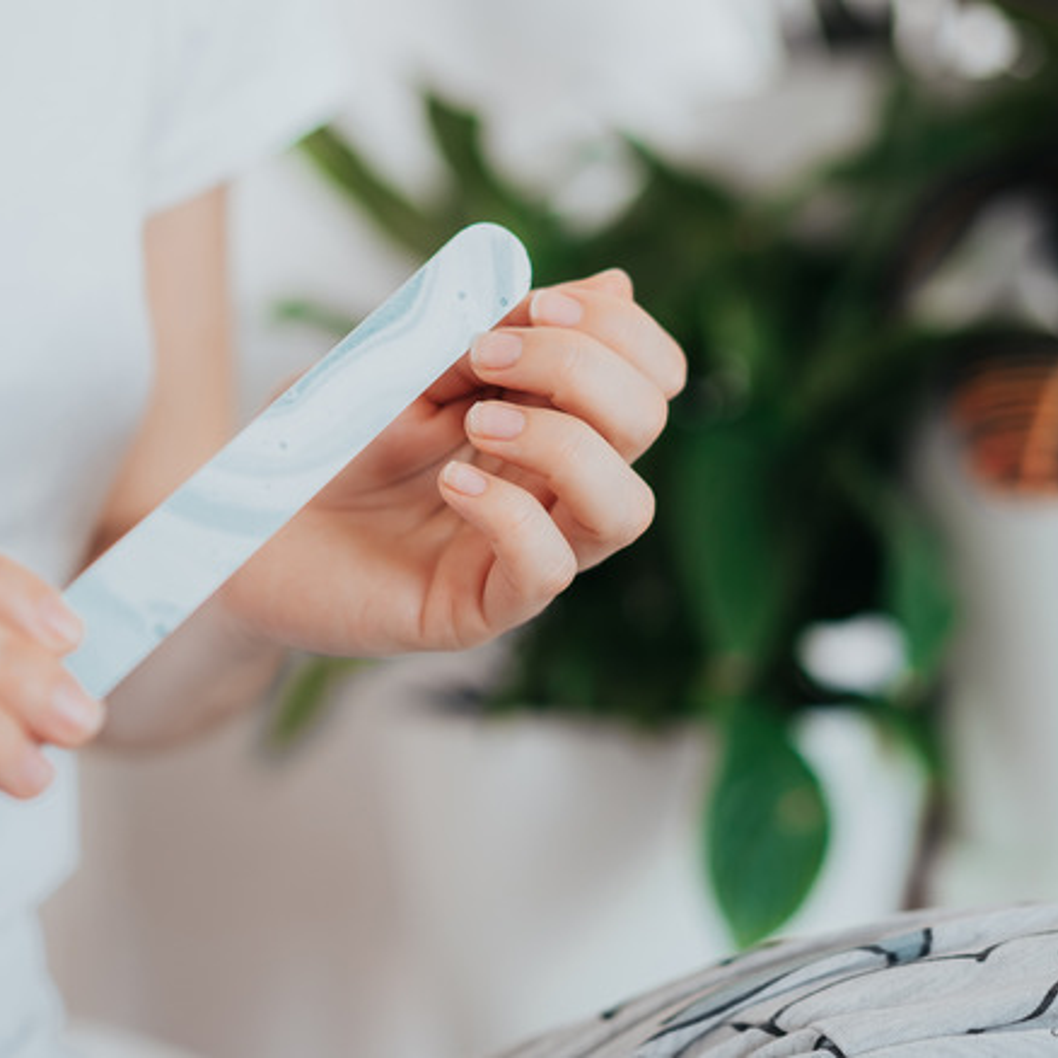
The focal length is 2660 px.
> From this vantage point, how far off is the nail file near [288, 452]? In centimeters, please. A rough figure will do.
~56 cm
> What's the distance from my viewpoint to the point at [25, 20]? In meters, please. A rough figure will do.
~0.74 m
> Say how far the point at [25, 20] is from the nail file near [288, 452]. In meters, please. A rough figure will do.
~0.23 m
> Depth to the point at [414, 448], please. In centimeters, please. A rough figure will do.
~65 cm
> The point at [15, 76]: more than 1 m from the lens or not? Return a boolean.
false
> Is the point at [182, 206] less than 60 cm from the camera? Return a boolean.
false
